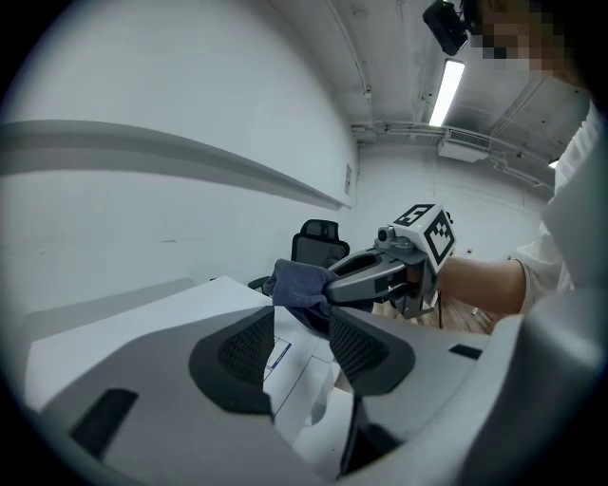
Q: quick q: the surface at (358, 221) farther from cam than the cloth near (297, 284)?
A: yes
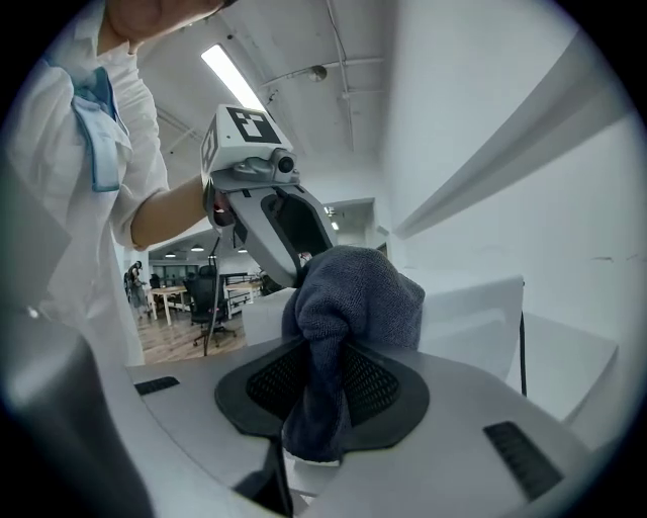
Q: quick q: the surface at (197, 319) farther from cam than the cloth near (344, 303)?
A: yes
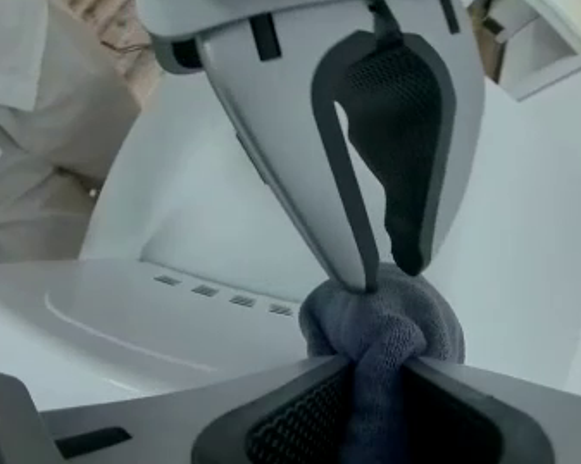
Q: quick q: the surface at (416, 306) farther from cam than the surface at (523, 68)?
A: no
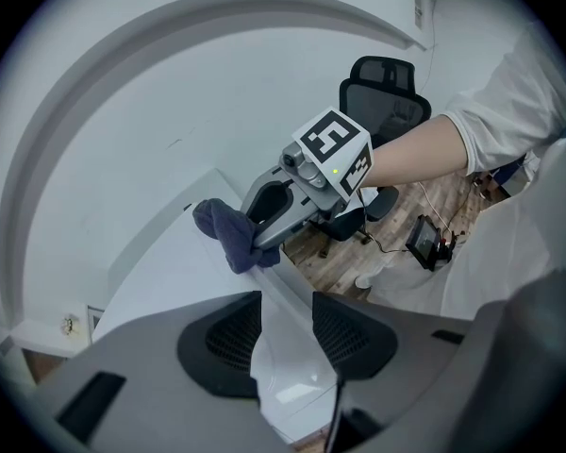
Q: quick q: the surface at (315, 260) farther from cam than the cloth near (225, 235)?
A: yes
